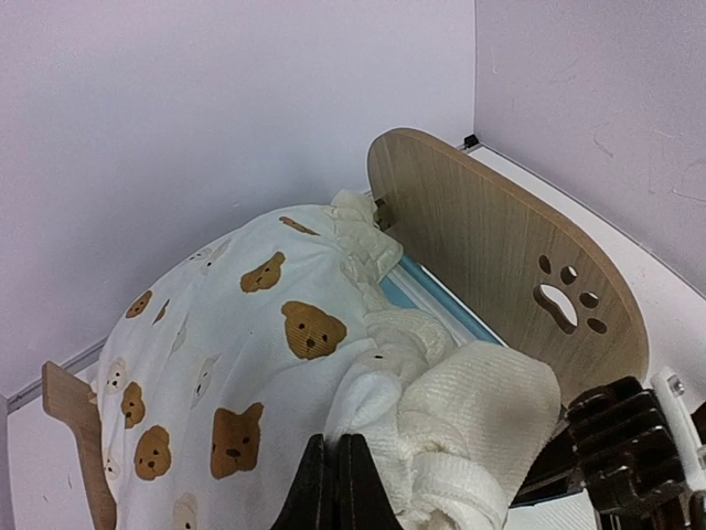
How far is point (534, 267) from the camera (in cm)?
26.9

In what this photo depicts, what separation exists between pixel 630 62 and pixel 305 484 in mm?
632

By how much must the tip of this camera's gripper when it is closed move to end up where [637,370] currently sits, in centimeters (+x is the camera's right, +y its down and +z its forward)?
(22.1, 3.0, 12.0)

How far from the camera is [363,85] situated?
0.575m

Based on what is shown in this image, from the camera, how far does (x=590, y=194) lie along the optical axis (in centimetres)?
57.9

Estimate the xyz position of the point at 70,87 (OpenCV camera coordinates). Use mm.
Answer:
(-334, -210, 343)

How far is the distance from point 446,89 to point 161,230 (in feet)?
1.899

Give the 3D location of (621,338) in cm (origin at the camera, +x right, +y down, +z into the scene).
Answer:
(20.0, 5.7, 21.4)

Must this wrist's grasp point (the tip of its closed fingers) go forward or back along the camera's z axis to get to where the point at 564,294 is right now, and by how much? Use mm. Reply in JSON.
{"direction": "forward", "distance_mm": 160}

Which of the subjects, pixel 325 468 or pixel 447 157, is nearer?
pixel 325 468

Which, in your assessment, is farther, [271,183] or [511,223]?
[271,183]

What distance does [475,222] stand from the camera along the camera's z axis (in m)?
0.308

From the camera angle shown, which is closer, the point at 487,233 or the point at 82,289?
the point at 487,233

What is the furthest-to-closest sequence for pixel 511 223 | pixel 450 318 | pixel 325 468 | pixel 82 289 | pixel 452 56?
pixel 452 56 > pixel 82 289 > pixel 450 318 > pixel 511 223 > pixel 325 468

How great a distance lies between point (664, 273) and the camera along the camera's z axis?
0.452 metres

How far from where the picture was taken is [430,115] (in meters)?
0.691

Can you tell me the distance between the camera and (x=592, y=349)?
0.821 ft

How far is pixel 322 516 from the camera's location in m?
0.063

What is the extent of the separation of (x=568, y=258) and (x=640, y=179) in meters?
0.427

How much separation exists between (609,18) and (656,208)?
308 millimetres

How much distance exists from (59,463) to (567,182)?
1003 mm

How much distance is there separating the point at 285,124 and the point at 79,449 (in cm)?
52.5

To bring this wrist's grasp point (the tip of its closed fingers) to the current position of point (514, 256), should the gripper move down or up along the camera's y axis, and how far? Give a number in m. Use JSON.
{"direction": "up", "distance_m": 0.055}

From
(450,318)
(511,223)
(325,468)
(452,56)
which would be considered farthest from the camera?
(452,56)

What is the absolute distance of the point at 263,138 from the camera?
21.27 inches

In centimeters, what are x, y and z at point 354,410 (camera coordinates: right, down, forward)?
(0.3, 4.2, 9.9)

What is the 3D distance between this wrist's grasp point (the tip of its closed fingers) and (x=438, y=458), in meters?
0.028
